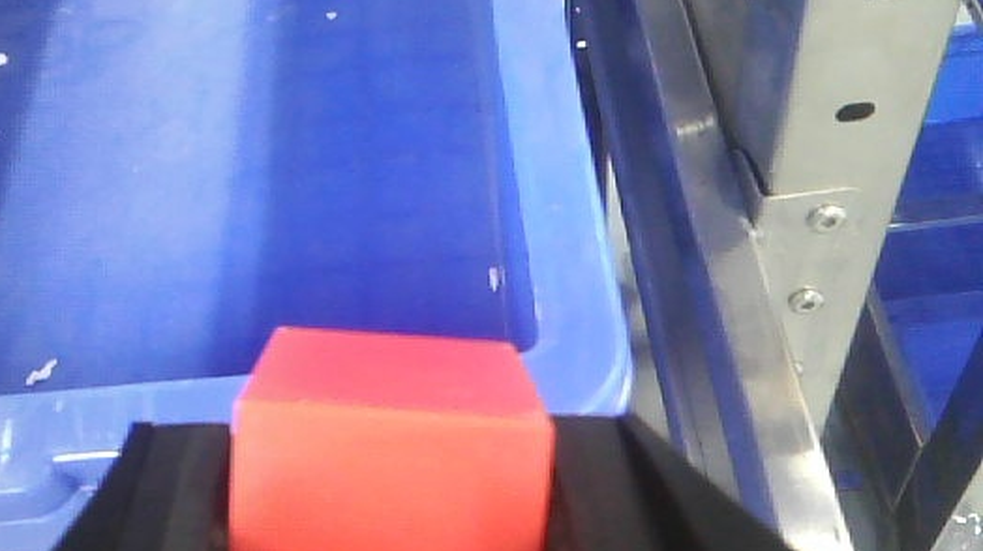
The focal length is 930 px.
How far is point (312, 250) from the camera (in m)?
0.41
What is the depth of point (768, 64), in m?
0.33
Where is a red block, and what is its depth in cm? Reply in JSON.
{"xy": [387, 535], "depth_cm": 9.5}
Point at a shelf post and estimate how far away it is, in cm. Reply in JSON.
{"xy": [854, 36], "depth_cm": 29.5}
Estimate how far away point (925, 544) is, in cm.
48.9
